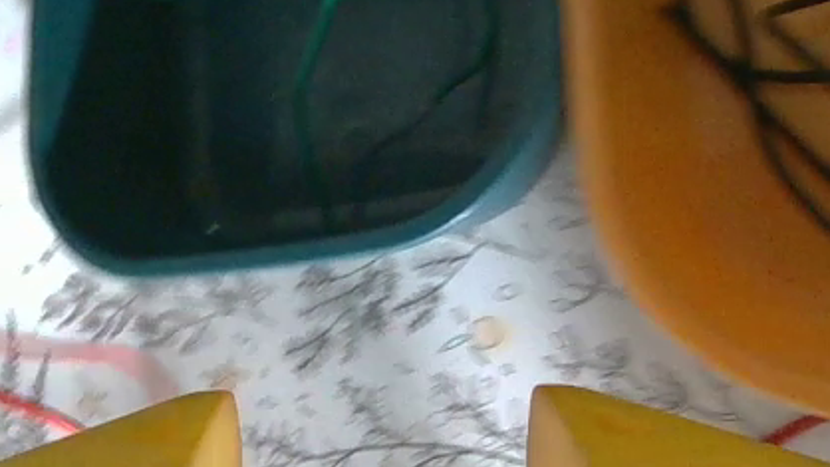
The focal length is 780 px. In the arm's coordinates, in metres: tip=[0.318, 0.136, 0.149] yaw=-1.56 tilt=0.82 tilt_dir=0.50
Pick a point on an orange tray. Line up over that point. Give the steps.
Orange tray: at (711, 241)
Going straight down, the gripper lands at: (607, 377)
Error right in the picture ≈ 0.031 m
Error up in the picture ≈ 0.034 m
Picture right, in the arm's axes = (cos(yaw), sin(yaw)) = (cos(-1.56), sin(-1.56)) = (0.011, -1.000)
Picture up, in the arm's axes = (-sin(yaw), cos(yaw)) = (1.000, 0.011)
Move = error right × picture right + error up × picture up = 0.031 × (0.011, -1.000) + 0.034 × (1.000, 0.011) = (0.034, -0.031) m
Goal = tip + move = (0.318, 0.136) + (0.034, -0.031) = (0.352, 0.105) m
Length of the move = √(0.034² + (-0.031)²) = 0.046 m
Lined up to begin with (within 0.02 m)? 0.046 ≥ 0.02, so no
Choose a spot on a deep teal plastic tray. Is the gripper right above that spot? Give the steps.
Deep teal plastic tray: at (173, 167)
Going straight down, the gripper lands at: (607, 377)
Error right in the picture ≈ -0.142 m
Error up in the picture ≈ 0.073 m
Picture right, in the arm's axes = (cos(yaw), sin(yaw)) = (cos(-1.56), sin(-1.56)) = (0.011, -1.000)
Picture up, in the arm's axes = (-sin(yaw), cos(yaw)) = (1.000, 0.011)
Move = error right × picture right + error up × picture up = -0.142 × (0.011, -1.000) + 0.073 × (1.000, 0.011) = (0.071, 0.143) m
Goal = tip + move = (0.318, 0.136) + (0.071, 0.143) = (0.389, 0.279) m
Length of the move = √(0.071² + 0.143²) = 0.160 m
Lined up (within 0.02 m)? 0.160 ≥ 0.02, so no
